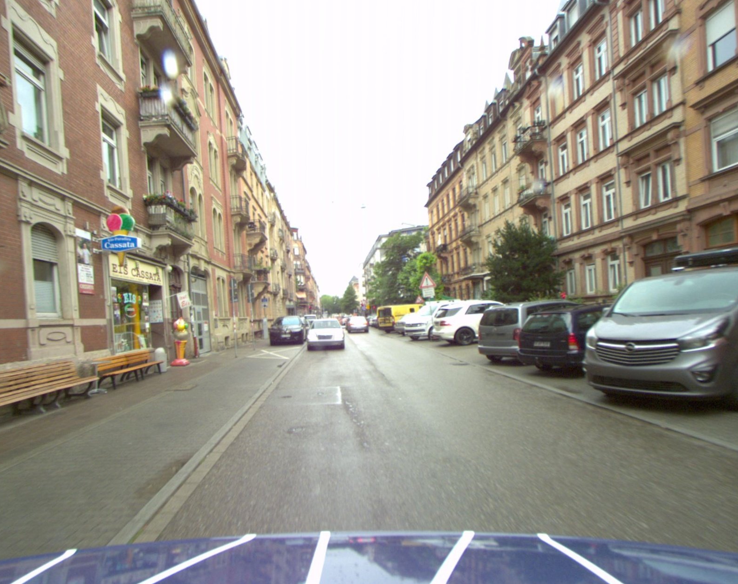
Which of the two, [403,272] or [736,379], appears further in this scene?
[403,272]

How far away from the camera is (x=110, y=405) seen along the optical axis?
807 centimetres

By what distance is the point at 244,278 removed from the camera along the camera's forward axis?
2729cm

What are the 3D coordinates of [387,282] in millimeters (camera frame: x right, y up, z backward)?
(2142, 1165, -59813)

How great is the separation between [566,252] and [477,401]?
70.4 ft

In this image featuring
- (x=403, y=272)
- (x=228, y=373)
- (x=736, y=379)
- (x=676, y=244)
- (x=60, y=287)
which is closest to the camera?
(x=736, y=379)

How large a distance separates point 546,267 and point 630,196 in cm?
654

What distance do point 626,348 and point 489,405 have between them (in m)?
2.28

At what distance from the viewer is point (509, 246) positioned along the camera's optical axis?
26503mm

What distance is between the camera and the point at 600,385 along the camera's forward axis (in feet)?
21.4

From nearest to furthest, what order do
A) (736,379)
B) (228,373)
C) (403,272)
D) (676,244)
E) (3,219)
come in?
(736,379) < (3,219) < (228,373) < (676,244) < (403,272)

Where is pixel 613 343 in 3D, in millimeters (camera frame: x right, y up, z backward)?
(3544, -779, -6638)

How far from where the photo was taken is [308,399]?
27.7 feet

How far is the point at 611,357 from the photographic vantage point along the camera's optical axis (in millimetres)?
6579

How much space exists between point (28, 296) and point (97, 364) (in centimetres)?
256

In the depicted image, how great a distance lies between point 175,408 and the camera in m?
7.65

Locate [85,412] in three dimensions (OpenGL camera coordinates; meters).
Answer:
(-5.33, -2.25, -7.28)

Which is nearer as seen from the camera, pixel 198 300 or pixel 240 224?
pixel 198 300

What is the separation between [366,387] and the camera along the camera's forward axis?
31.5ft

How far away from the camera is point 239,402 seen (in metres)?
8.12

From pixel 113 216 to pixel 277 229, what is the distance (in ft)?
130

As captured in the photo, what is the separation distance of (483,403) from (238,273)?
65.5 ft

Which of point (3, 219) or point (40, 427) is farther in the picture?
point (3, 219)
